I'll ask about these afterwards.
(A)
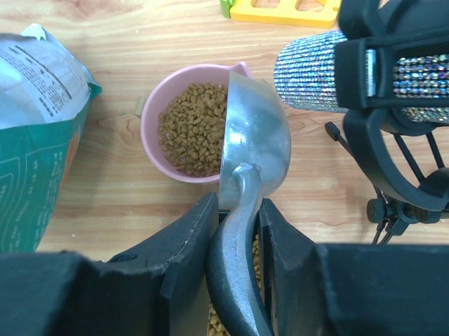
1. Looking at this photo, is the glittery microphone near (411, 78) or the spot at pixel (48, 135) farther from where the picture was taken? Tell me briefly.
The spot at pixel (48, 135), it's more distant.
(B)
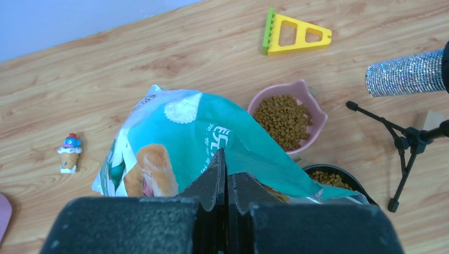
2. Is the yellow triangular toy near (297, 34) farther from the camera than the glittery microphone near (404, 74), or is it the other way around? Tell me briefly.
Probably the yellow triangular toy.
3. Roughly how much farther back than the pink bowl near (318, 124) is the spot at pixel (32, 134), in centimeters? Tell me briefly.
12.3 cm farther.
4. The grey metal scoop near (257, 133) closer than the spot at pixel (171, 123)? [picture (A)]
Yes.
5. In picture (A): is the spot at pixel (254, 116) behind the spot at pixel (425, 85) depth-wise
Yes.
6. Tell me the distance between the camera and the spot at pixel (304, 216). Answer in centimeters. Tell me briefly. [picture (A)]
I'd estimate 32.1 cm.
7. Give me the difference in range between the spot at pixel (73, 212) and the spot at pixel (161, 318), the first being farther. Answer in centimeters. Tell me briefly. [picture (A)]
Close to 30.4 cm.
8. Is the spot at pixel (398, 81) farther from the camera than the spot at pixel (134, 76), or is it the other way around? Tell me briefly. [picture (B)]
The spot at pixel (134, 76) is the more distant one.
